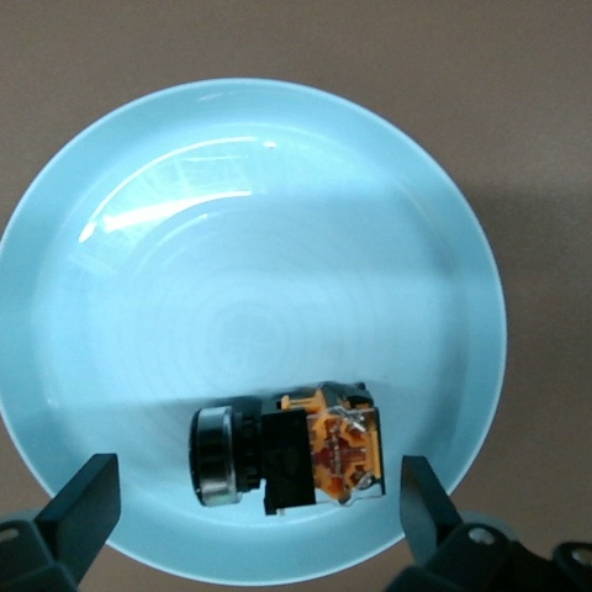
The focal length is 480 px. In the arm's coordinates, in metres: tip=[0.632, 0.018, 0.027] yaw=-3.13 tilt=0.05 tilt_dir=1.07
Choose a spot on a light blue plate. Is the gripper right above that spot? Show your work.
Light blue plate: pixel (238, 237)
Where the gripper would land: (260, 481)
Offset right in the image ≈ -0.008 m
Offset up in the image ≈ 0.083 m
Image right, in the arm's axes = (cos(yaw), sin(yaw)) = (cos(-3.13), sin(-3.13)) = (-1.000, -0.012)
Image up, in the arm's axes = (-sin(yaw), cos(yaw)) = (0.012, -1.000)
Move = offset right * image right + offset up * image up = -0.008 * (-1.000, -0.012) + 0.083 * (0.012, -1.000) = (0.009, -0.083) m
Target = tip + move = (0.632, 0.018) + (0.009, -0.083) = (0.641, -0.065) m
Distance to move = sqrt(0.009^2 + (-0.083)^2) = 0.083 m
Lined up (within 0.02 m)? 0.083 >= 0.02, so no
